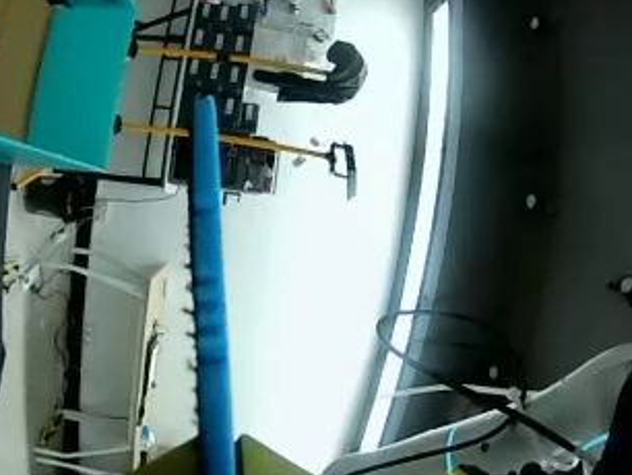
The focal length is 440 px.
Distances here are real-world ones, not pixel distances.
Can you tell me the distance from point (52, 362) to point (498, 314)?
3.526 m

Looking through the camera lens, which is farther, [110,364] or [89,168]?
[110,364]

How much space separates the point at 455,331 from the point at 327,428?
1.313m

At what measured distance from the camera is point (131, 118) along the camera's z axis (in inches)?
113.19

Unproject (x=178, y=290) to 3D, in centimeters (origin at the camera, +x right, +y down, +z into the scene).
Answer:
(-100.1, 38.2, 305.8)

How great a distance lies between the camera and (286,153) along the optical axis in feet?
10.288

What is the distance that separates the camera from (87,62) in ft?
1.869

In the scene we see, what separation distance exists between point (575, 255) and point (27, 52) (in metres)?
3.243

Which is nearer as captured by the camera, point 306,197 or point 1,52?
point 1,52

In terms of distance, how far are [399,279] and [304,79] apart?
1703 mm

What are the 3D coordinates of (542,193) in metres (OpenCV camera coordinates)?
(1.817, -0.384, 3.122)

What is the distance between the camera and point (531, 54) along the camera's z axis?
3237 millimetres

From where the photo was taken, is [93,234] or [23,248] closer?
[23,248]

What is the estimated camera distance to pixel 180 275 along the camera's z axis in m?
3.061

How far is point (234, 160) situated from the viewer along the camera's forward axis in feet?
8.967

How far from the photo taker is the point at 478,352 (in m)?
3.375

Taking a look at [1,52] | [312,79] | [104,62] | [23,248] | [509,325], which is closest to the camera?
[1,52]

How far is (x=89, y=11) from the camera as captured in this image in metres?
0.563

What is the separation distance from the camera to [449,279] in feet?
10.759

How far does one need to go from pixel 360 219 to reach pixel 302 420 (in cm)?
165.0

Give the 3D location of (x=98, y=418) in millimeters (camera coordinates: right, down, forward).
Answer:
(-1744, 1482, 3013)

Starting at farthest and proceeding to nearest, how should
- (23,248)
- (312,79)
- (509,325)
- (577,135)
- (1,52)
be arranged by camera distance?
(509,325) → (577,135) → (312,79) → (23,248) → (1,52)

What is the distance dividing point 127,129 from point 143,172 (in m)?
0.611
